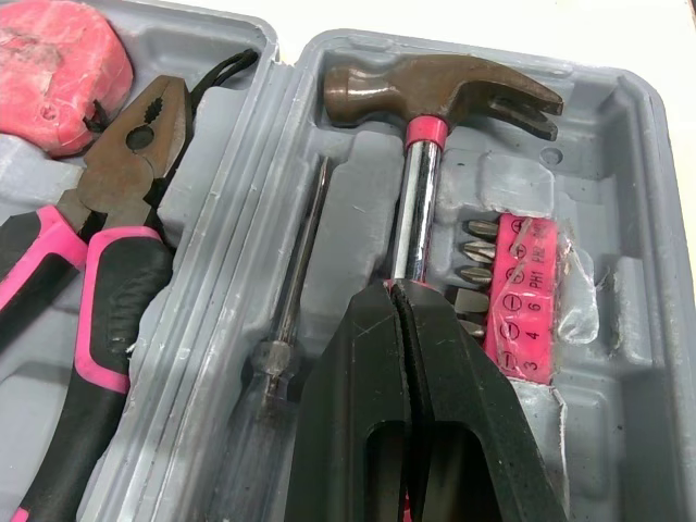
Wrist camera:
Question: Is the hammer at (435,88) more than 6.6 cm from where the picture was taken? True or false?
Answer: True

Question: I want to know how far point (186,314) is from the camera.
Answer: 10.8 cm

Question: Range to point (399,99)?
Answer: 13.8 cm

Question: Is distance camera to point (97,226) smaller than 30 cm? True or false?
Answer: True

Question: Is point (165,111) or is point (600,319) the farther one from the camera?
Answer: Point (165,111)

